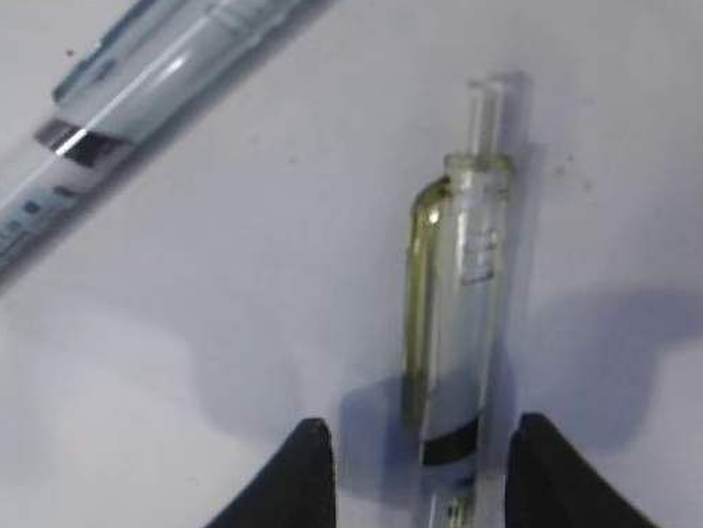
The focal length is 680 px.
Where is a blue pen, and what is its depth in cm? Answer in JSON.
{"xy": [141, 61], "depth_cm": 10.1}
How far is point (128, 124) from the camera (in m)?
0.10
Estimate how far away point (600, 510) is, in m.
0.09
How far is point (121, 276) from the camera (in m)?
0.12
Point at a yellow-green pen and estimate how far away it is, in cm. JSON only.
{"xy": [454, 403], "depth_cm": 11.3}
